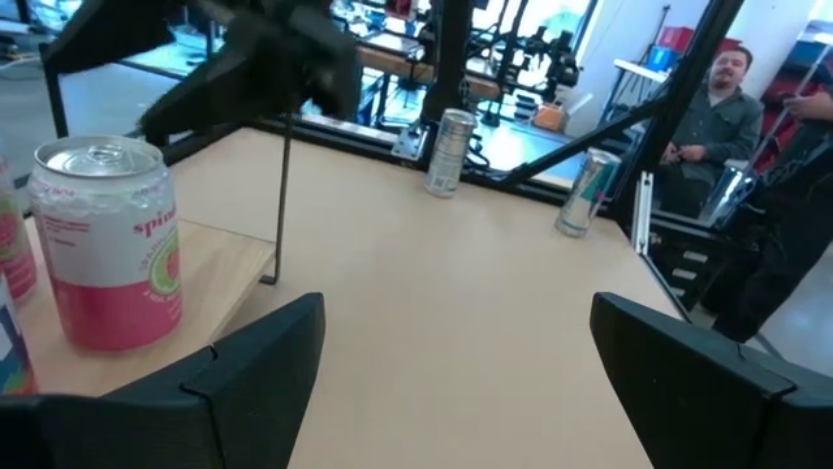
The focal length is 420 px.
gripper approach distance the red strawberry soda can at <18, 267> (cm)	14
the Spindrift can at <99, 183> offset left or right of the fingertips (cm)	left 17
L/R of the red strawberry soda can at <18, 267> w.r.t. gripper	left
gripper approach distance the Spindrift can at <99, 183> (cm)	11
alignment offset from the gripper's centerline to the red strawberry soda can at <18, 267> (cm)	left 26, down 5
